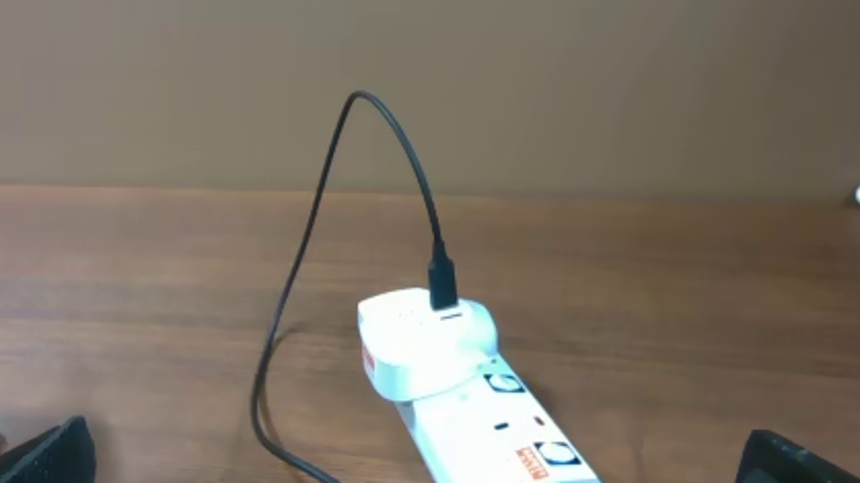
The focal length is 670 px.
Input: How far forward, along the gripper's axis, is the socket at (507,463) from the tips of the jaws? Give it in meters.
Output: 0.157 meters in the pointing direction.
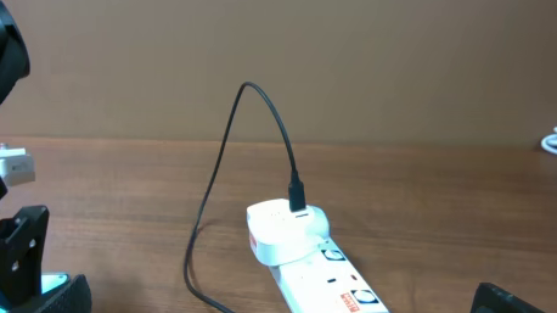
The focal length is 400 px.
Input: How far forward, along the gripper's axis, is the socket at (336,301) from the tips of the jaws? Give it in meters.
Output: 0.158 meters in the pointing direction.
